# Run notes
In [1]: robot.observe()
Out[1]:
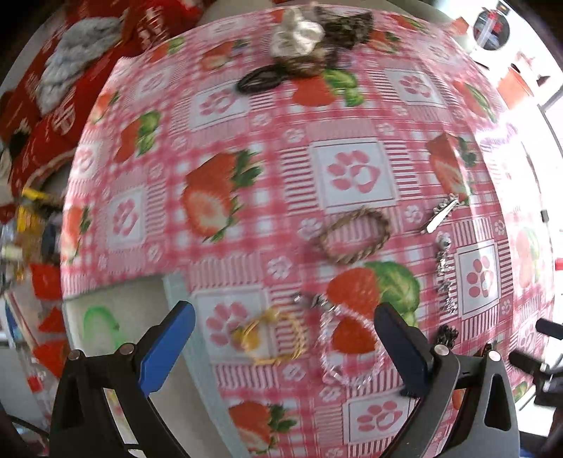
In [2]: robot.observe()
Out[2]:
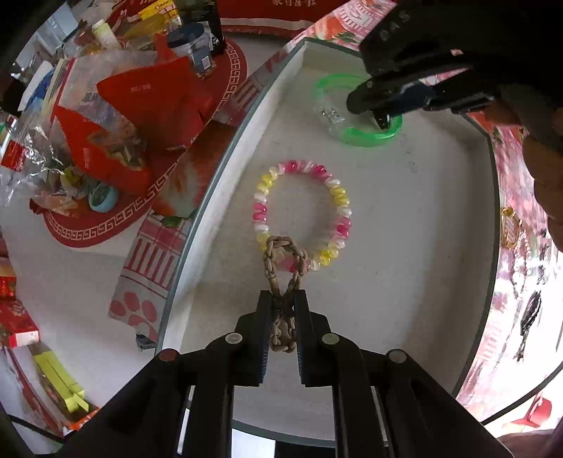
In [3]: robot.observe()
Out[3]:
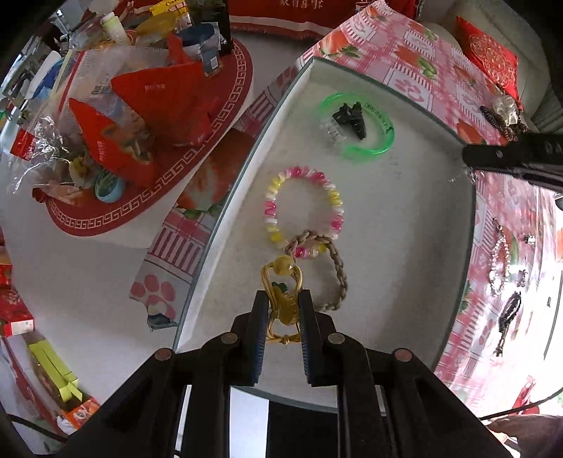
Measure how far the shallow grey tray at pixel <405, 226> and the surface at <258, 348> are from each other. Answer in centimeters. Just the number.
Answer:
17
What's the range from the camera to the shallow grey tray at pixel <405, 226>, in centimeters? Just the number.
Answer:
18
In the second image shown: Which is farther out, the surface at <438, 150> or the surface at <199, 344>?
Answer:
surface at <438, 150>
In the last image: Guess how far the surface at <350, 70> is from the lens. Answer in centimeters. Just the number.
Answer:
16
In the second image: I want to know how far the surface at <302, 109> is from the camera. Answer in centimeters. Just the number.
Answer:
15
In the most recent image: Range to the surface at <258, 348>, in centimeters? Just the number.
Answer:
7
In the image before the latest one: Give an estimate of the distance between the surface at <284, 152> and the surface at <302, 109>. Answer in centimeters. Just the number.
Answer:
5
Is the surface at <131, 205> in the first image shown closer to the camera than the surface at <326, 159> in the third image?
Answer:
nope
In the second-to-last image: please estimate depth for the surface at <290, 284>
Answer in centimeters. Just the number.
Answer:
12
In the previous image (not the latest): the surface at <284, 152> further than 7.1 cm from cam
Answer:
yep
